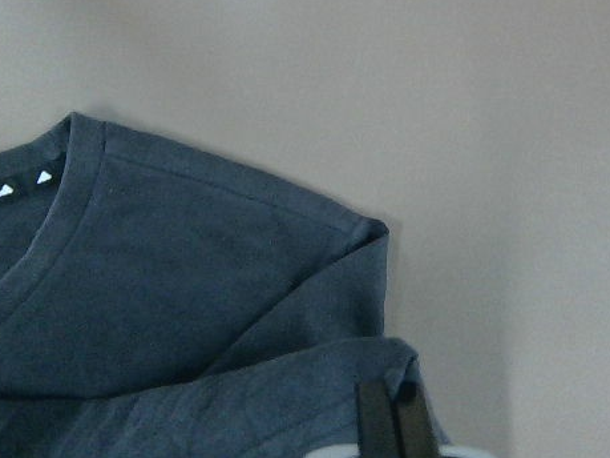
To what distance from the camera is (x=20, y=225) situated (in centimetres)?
31.6

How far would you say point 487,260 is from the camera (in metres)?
0.300

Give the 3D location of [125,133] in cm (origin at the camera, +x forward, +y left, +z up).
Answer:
(31.4, 9.0, 4.8)

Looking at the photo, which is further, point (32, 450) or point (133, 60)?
point (133, 60)

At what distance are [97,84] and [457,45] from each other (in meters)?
0.198

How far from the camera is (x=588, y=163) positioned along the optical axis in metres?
0.305

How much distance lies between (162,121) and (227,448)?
0.560 ft

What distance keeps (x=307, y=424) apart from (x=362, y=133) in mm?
154

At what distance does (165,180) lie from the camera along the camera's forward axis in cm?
30.9

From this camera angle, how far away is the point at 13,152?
0.317 meters

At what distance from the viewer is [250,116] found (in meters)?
0.329

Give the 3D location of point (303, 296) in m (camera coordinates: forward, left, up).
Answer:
(0.290, 0.000, -0.031)

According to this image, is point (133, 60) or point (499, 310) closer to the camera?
point (499, 310)

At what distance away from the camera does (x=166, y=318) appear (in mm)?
300

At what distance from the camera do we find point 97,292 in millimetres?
302

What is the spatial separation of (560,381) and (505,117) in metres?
0.133

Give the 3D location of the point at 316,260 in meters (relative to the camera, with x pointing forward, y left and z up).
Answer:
(0.300, -0.006, -0.015)

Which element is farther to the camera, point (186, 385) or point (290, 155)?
point (290, 155)

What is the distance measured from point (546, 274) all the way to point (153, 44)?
0.242 m

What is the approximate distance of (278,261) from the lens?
0.300m

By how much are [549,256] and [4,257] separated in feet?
0.881
